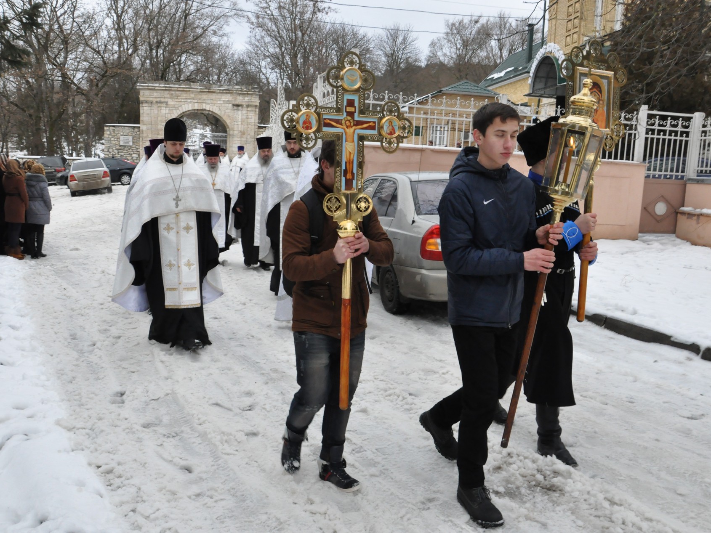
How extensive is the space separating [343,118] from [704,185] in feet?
35.8

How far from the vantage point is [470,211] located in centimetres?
328

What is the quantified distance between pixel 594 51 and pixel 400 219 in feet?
12.5

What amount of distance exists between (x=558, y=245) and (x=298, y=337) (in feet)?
5.39

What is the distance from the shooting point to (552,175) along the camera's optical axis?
364cm

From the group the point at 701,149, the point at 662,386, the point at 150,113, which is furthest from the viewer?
the point at 150,113

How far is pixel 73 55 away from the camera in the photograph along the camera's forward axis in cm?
4239

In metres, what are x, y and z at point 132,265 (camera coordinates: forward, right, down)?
(6.12, -2.10, -0.01)

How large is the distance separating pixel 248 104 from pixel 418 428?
32.6m

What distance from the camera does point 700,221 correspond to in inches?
468

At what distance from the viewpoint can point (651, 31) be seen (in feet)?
24.7

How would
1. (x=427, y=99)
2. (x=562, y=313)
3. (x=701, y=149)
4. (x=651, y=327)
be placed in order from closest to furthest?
(x=562, y=313) → (x=651, y=327) → (x=701, y=149) → (x=427, y=99)

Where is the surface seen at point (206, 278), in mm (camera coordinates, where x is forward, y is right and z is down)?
(6523, -1494, 119)

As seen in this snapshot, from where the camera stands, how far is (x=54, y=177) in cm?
3290

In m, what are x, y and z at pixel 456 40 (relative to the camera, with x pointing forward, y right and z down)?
(35.01, 5.38, -12.10)

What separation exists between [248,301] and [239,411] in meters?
3.54

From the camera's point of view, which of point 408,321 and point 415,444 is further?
point 408,321

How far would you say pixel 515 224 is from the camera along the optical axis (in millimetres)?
3378

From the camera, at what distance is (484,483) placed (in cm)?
352

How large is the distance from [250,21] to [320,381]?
1861 inches

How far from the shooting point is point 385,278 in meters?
8.01

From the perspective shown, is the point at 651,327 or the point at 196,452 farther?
the point at 651,327

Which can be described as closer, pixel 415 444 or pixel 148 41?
pixel 415 444
